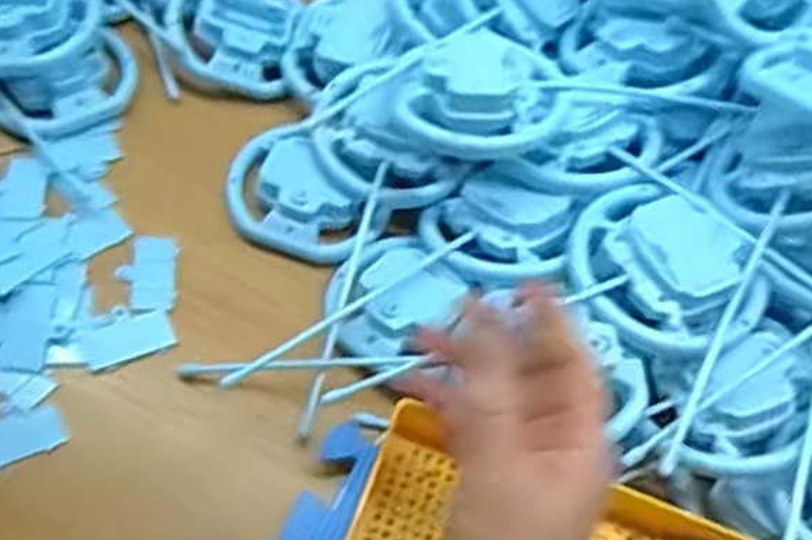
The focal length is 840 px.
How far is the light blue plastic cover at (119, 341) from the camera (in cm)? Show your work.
Edges: (80, 355), (171, 322)
True size ~ 5.6 cm
Size in pixels = sqrt((171 - 80)**2 + (355 - 322)**2) = 97 px
Depth = focal length * true size / size in pixels = 840 * 5.6 / 97 = 48.5 cm
